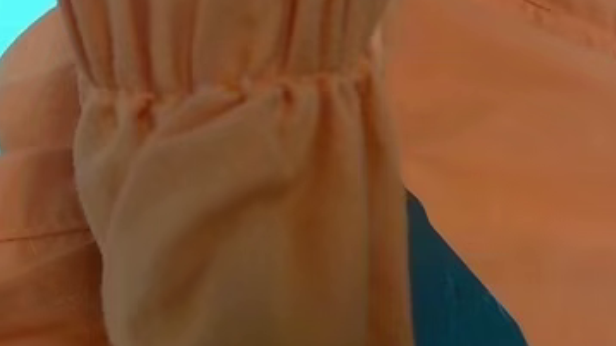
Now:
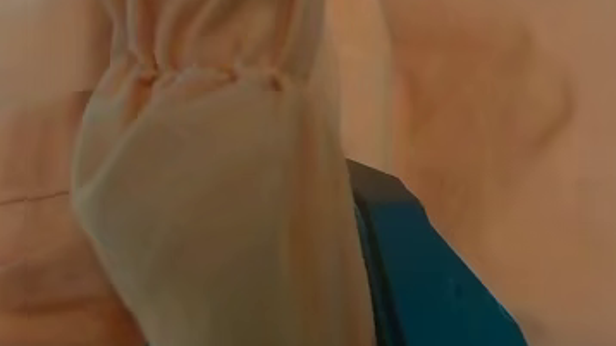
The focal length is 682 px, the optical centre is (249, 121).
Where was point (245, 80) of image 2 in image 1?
moved
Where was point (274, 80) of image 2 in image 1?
moved
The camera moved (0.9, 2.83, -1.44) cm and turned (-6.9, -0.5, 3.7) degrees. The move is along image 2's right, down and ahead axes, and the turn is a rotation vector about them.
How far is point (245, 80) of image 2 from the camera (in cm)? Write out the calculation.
Match in image 1: it moved, so can't triangulate
Depth by eye ~ 6.5 cm
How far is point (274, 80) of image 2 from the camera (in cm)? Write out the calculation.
Match in image 1: it moved, so can't triangulate
Depth by eye ~ 6.6 cm
